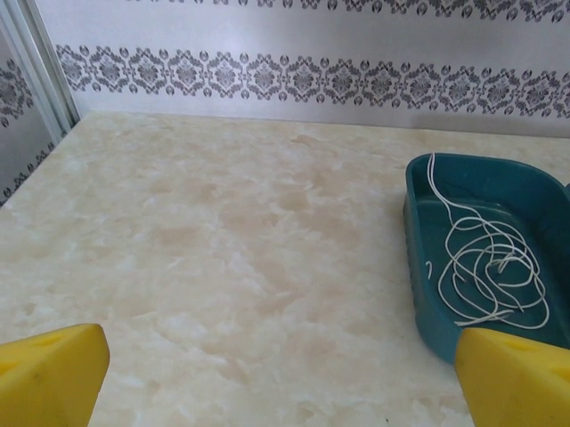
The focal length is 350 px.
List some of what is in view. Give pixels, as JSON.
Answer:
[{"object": "white cable", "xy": [485, 267]}]

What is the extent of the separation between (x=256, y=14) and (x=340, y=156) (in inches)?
8.93

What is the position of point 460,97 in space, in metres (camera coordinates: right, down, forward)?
(0.283, -0.185, 0.540)

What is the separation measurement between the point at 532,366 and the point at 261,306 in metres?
0.277

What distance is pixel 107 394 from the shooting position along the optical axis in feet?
0.888

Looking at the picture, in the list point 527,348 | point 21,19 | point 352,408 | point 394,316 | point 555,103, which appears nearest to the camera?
point 527,348

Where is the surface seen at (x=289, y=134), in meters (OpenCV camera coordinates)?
(0.017, -0.128, 0.550)

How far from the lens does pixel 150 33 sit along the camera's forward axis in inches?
19.61

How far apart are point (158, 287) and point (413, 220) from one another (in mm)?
253

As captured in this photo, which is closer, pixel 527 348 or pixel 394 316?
pixel 527 348

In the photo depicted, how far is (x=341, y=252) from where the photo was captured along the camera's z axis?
38.2 cm

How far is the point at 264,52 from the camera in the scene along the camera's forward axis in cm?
51.1

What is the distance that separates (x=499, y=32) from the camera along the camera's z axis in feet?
1.563

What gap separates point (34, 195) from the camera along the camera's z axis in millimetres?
432

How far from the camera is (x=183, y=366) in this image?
0.947 feet

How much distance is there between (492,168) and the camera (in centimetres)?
40.4

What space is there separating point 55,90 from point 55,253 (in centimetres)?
31.2

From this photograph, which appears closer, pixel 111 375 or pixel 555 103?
pixel 111 375
